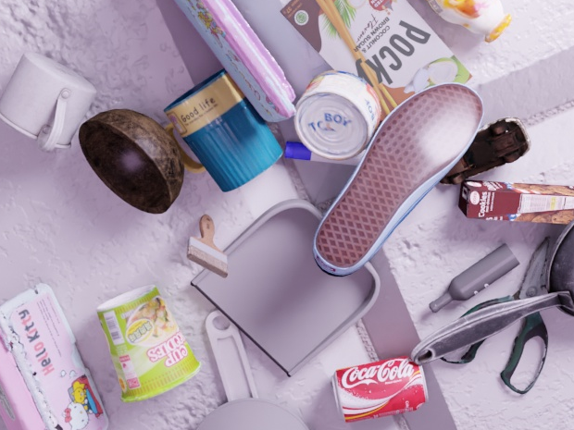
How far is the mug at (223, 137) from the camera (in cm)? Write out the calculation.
Edge pixels: (189, 90), (258, 175)
True size parallel to the image plane ≈ 11.6 cm
Apparent size = √((258 - 189)² + (175 - 90)²) = 109 px
Focal length ≈ 850 px
Distance = focal length · true size / apparent size = 850 · 11.6 / 109 = 90.5 cm
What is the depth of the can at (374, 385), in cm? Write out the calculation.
Edge pixels: (336, 397), (425, 380)
True size parallel to the image plane ≈ 10.6 cm
Apparent size = √((425 - 336)² + (397 - 380)²) = 91 px
Distance = focal length · true size / apparent size = 850 · 10.6 / 91 = 99.0 cm
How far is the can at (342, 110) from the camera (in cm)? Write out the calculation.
Edge pixels: (338, 71), (338, 162)
True size parallel to the image plane ≈ 9.5 cm
Apparent size = 162 - 71 = 91 px
Distance = focal length · true size / apparent size = 850 · 9.5 / 91 = 88.7 cm
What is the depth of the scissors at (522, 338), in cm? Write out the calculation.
Edge pixels: (549, 238), (442, 360)
True size parallel to the image plane ≈ 19.0 cm
Apparent size = √((549 - 442)² + (360 - 238)²) = 162 px
Distance = focal length · true size / apparent size = 850 · 19.0 / 162 = 99.7 cm
